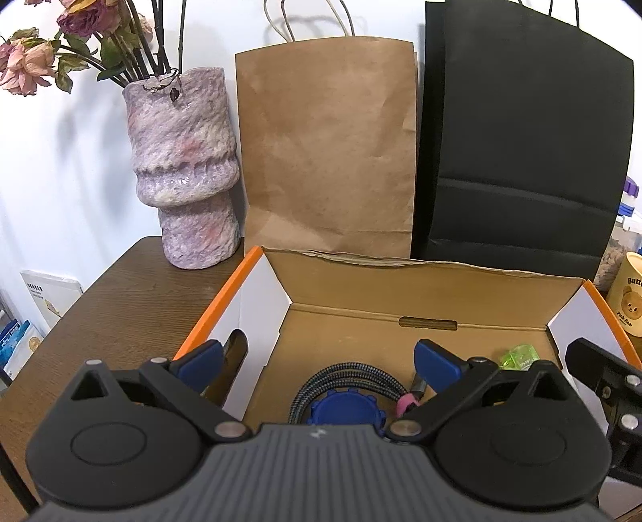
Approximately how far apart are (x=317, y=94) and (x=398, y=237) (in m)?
0.181

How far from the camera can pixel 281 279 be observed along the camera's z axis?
28.1cm

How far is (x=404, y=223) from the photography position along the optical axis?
12.73 inches

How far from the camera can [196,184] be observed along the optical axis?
293 mm

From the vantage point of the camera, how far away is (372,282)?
26.5 cm

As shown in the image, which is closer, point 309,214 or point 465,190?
point 465,190

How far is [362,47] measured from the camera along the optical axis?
0.803ft

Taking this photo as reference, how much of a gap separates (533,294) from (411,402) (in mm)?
164

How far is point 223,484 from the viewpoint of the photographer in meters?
0.041

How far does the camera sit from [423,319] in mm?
278

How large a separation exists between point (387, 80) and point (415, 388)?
0.943ft

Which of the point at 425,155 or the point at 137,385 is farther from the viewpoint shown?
the point at 425,155

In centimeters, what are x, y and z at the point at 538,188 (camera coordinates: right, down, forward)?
(22.5, -8.2, 23.9)

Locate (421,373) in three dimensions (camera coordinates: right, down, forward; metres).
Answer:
(0.047, 0.048, 0.126)

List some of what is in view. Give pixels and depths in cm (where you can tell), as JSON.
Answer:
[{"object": "black paper bag", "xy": [521, 152], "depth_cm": 22.6}, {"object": "coiled braided cable", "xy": [345, 382]}, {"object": "cardboard box", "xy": [401, 289], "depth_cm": 26.3}, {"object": "blue toothed disc", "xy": [345, 409], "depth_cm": 18.6}, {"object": "mottled vase", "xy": [184, 160], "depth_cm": 27.5}, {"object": "brown paper bag", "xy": [329, 144], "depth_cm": 29.9}]

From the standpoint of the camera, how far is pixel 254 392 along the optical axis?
21.5cm

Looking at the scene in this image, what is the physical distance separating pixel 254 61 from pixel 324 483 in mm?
371

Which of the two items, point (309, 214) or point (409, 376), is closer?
point (409, 376)
